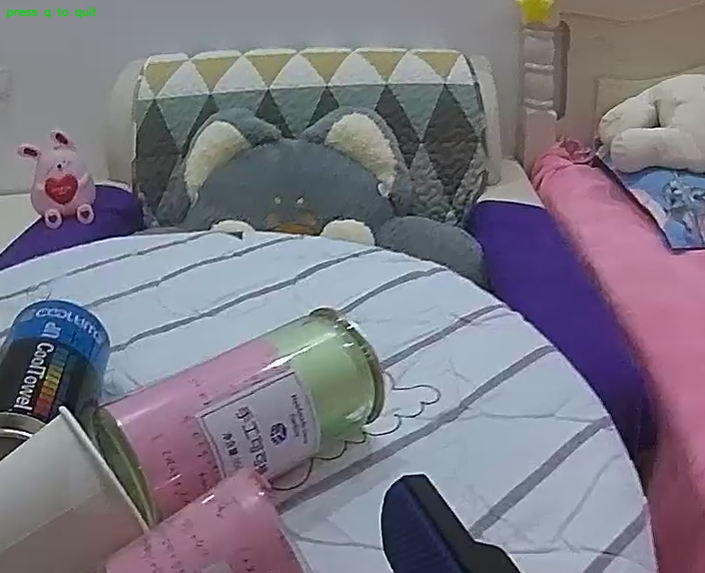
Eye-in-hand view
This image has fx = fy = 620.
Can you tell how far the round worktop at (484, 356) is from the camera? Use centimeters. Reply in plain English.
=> That's 40.6 cm.
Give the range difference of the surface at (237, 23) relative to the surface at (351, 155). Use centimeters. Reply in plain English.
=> It's 16.7 cm deeper.
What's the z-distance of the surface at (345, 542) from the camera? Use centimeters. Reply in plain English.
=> Close to 27.0 cm.
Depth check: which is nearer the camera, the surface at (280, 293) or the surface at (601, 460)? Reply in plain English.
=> The surface at (601, 460) is the nearer one.
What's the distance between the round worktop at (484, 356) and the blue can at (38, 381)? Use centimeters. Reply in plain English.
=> I get 27.5 cm.
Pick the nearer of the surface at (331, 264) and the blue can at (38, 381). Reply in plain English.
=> The blue can at (38, 381) is closest.
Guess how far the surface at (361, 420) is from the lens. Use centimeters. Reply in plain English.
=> Roughly 31.3 cm from the viewpoint.
